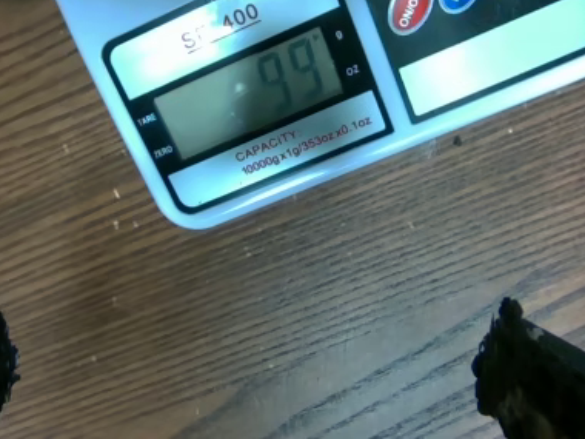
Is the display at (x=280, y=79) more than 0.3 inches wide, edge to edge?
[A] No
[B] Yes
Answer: B
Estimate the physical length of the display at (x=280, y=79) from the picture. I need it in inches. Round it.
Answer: 2 inches
